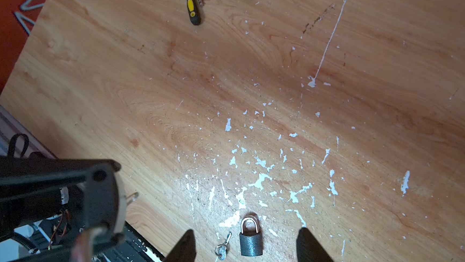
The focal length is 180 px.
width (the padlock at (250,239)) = 32 mm
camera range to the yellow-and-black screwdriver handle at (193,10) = 299 mm
